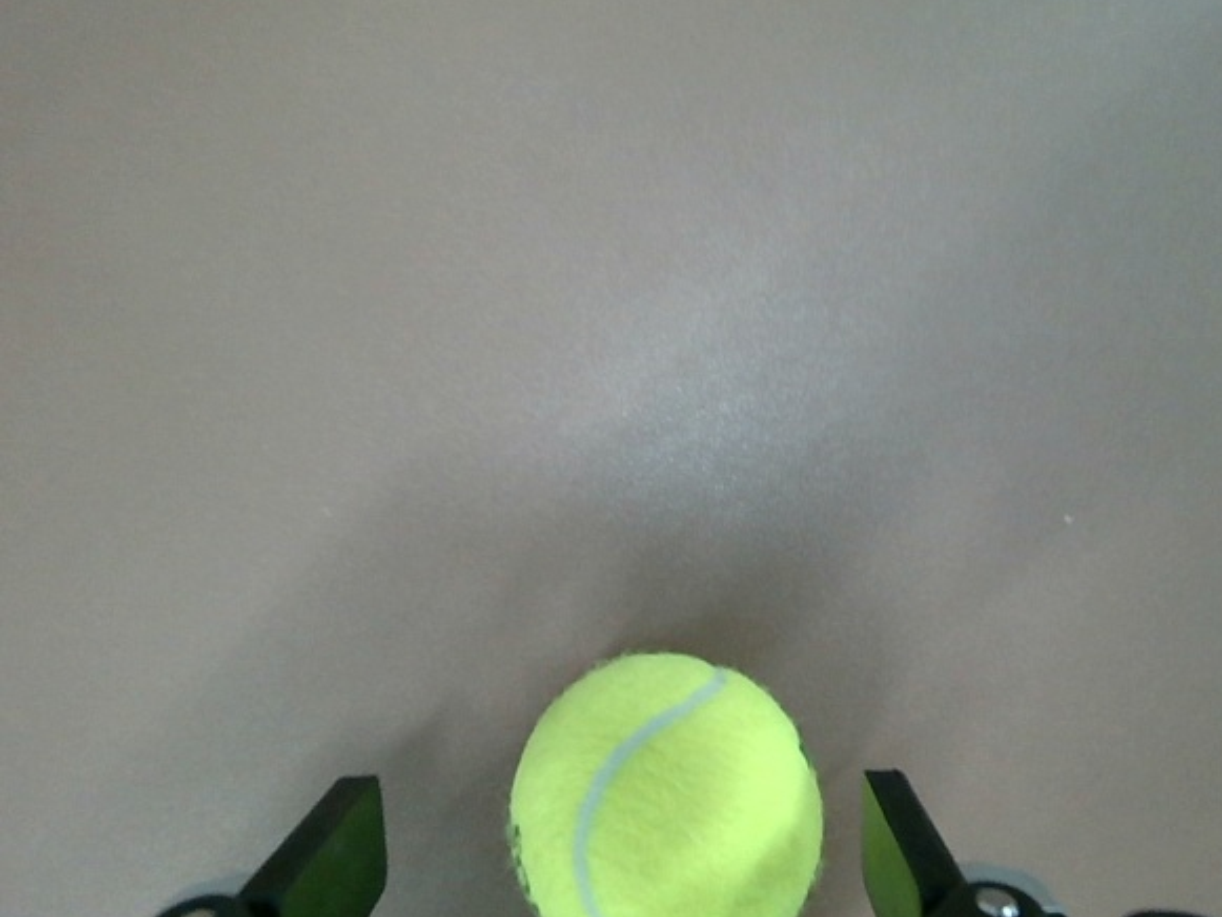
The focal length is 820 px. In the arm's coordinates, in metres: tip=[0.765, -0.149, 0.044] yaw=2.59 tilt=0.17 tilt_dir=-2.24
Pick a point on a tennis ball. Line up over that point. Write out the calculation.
Tennis ball: at (663, 812)
Where the gripper would land: (624, 789)
Error right in the picture: about 0.008 m
Error up in the picture: about -0.003 m
Picture right, in the arm's axes = (cos(yaw), sin(yaw)) = (cos(2.59), sin(2.59)) = (-0.852, 0.524)
Picture up, in the arm's axes = (-sin(yaw), cos(yaw)) = (-0.524, -0.852)
Move = error right * picture right + error up * picture up = 0.008 * (-0.852, 0.524) + (-0.003) * (-0.524, -0.852) = (-0.005, 0.007) m
Target = tip + move = (0.765, -0.149) + (-0.005, 0.007) = (0.760, -0.142) m
Distance to move = sqrt((-0.005)^2 + 0.007^2) = 0.009 m
Lined up before the move (within 0.02 m)? 0.009 < 0.02, so yes
